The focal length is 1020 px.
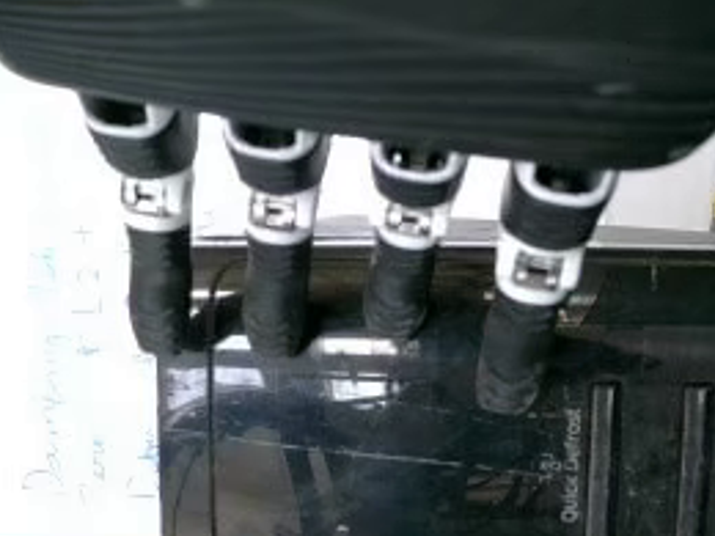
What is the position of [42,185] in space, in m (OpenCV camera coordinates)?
(-0.208, -0.057, 0.665)

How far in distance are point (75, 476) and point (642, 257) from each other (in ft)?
1.810

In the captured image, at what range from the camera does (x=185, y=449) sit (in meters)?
0.210

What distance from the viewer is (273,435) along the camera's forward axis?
0.205m

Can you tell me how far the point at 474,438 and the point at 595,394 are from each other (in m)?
0.025

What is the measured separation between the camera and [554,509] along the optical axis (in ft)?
0.651

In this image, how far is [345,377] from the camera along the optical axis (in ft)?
0.662

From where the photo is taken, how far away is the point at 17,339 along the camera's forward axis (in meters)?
0.668

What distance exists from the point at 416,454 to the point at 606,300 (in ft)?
0.158

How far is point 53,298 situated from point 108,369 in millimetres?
61

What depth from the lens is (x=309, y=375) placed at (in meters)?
0.203

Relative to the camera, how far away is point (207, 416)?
0.208 meters

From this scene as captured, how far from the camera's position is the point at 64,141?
663 millimetres

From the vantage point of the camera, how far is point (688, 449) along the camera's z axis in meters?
0.192

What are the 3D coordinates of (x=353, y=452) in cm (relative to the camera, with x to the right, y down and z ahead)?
(-0.1, 3.7, 20.3)

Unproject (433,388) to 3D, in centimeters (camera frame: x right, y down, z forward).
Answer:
(1.5, 2.4, 19.9)
